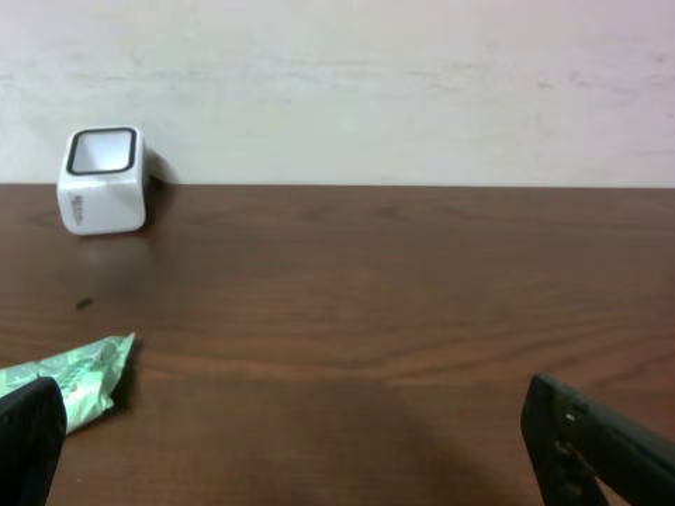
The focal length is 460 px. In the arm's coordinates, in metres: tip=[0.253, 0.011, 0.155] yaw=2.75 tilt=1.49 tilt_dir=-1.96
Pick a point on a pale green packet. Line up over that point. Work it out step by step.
Pale green packet: at (86, 367)
Spot straight below the gripper: below the picture
Offset right in the picture ~ -0.136 m
Offset up in the picture ~ 0.153 m
Picture right, in the arm's axes = (cos(yaw), sin(yaw)) = (cos(2.75), sin(2.75)) = (-0.924, 0.382)
Picture up, in the arm's axes = (-sin(yaw), cos(yaw)) = (-0.382, -0.924)
Move = offset right * picture right + offset up * picture up = -0.136 * (-0.924, 0.382) + 0.153 * (-0.382, -0.924) = (0.067, -0.193) m
New position = tip + move = (0.253, 0.011) + (0.067, -0.193) = (0.320, -0.182) m
Distance to move = sqrt(0.067**2 + (-0.193)**2) = 0.204 m
Lined up to begin with (within 0.02 m)? 0.204 >= 0.02, so no
